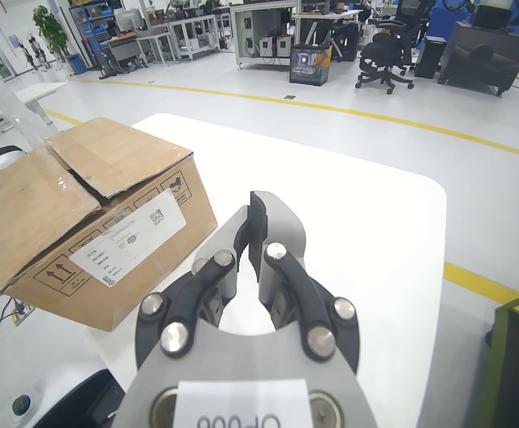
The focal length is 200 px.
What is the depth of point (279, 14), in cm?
289.3
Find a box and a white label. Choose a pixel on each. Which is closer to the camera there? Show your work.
Box: at (89, 236), depth: about 20.0 cm
White label: at (119, 249), depth: about 23.4 cm
Depths: 20.0 < 23.4
Closer: box
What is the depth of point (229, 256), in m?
0.09
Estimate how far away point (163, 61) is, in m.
4.15
